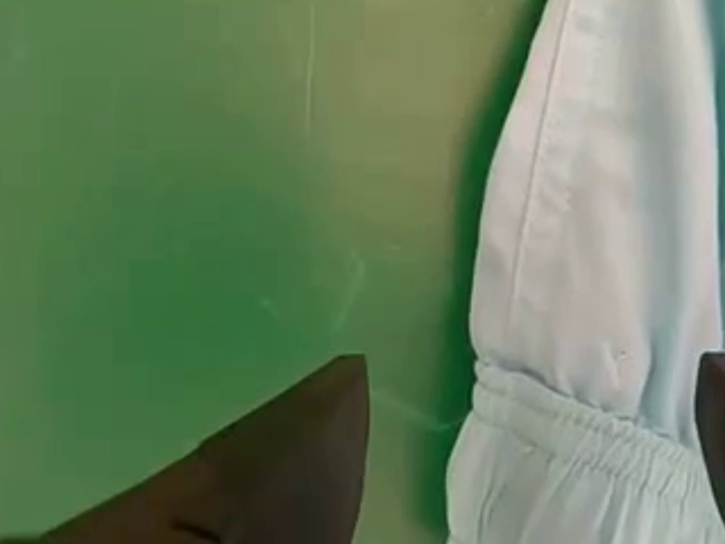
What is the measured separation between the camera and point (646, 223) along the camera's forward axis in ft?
0.48

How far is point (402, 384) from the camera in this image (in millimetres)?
156

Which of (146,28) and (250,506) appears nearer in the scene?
(250,506)

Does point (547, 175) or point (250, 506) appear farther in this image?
point (547, 175)

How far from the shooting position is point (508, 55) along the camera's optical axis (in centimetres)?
15.6

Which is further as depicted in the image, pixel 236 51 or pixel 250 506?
pixel 236 51

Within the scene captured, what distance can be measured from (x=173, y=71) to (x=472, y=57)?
0.06 m

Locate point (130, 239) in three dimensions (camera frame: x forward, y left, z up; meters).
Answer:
(0.148, 0.043, 0.006)

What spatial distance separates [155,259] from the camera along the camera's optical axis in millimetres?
149

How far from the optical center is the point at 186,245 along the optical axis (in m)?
0.15

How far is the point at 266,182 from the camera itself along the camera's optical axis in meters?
0.15

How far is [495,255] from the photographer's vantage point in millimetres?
150

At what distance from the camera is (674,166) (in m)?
0.15

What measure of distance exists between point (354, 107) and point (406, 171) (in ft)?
0.06

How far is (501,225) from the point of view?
15.0 cm

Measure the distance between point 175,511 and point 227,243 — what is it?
9.1 cm

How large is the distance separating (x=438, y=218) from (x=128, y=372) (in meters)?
0.07

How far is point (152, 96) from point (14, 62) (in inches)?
0.94

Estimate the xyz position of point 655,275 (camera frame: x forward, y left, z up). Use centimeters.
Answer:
(14.6, -6.1, -0.1)

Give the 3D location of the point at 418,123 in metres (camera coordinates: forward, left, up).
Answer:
(0.154, -0.012, 0.031)
